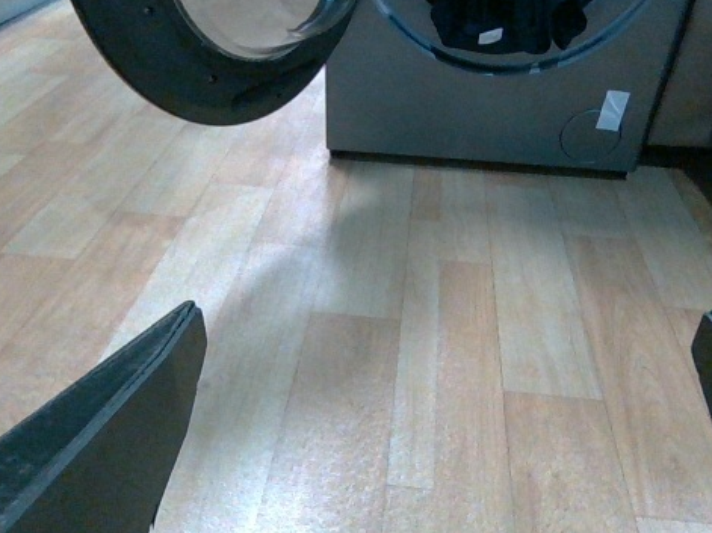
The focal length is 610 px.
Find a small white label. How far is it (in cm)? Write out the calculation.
Location: (616, 104)
Edges: (606, 130), (618, 91)
Span in the image = sqrt((618 - 606)^2 + (130 - 91)^2) = 41 px
True span: about 7.7 cm
Depth = focal length * true span / span in the image = 610 * 7.7 / 41 = 114.6 cm
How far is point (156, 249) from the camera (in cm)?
96.3
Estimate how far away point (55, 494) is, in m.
0.06
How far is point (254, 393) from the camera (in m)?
0.74
